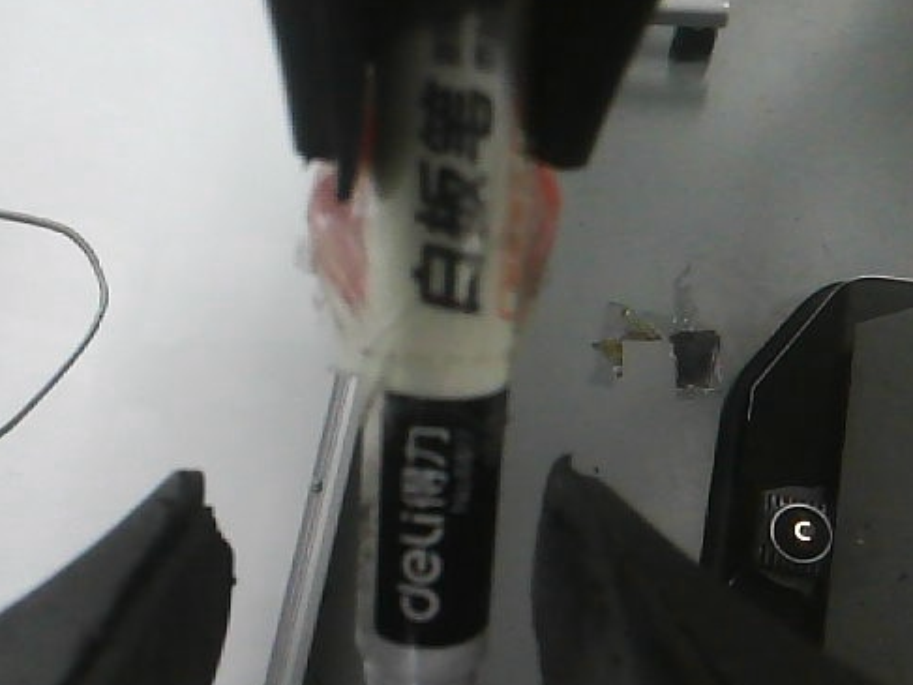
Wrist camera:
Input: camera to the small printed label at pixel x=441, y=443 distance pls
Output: ~9cm
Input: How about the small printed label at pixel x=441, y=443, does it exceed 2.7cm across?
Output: no
